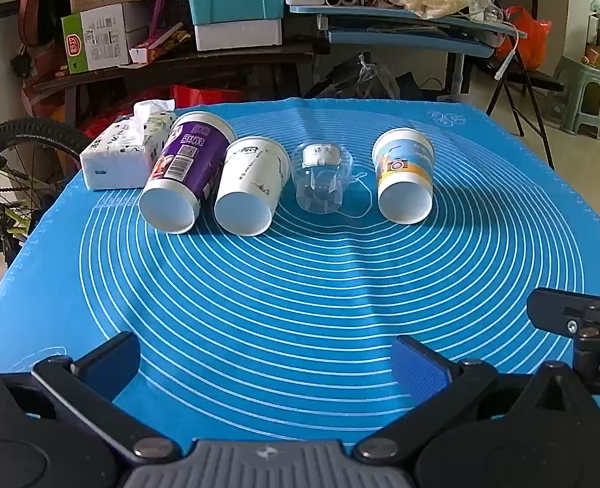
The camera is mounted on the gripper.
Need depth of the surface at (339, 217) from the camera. 350 mm
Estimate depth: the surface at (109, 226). 341 mm
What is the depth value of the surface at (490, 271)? 291 mm
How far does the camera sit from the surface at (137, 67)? 973 mm
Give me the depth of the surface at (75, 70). 971 mm
